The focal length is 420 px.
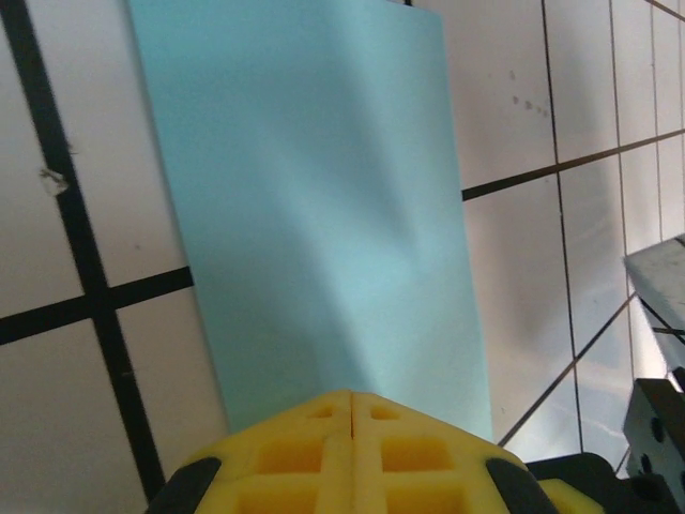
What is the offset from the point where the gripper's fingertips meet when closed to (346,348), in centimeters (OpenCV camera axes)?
(0.0, -1.1, 1.7)

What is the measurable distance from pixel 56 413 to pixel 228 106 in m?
0.06

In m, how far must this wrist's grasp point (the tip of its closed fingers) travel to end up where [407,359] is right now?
0.04

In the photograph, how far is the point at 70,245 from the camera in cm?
6.9

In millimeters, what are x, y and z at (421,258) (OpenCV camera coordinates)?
(25, 0, 131)

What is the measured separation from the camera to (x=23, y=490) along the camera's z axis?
0.07 m

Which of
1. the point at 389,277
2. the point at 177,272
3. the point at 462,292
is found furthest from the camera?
the point at 462,292

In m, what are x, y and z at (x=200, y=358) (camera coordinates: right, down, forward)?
(-0.028, 0.020, 0.084)

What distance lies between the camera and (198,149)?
83mm

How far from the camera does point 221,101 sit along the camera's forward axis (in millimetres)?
86

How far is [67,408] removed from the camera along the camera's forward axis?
6.9 cm

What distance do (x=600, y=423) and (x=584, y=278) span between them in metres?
0.09

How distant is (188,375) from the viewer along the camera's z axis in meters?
0.08

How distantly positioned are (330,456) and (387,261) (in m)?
0.07

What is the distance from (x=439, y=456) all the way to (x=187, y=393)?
4.9cm

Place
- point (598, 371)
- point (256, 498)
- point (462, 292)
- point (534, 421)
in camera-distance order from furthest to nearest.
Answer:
point (598, 371) → point (534, 421) → point (462, 292) → point (256, 498)

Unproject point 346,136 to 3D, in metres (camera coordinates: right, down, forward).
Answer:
(0.001, -0.032, 0.109)

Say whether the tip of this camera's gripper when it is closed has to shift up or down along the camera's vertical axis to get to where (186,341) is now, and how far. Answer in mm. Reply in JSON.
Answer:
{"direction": "up", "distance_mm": 18}

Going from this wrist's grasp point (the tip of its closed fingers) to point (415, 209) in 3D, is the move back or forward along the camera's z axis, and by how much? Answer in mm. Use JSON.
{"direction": "forward", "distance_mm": 35}

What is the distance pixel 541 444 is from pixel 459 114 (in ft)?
0.50

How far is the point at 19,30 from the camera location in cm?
6.4

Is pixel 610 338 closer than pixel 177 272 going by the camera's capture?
No

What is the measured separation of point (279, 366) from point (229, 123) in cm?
5.4

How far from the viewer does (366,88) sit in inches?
4.48

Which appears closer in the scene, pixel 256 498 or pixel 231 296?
pixel 256 498

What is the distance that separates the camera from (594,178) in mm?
235

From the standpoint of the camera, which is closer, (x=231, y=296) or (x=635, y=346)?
(x=231, y=296)
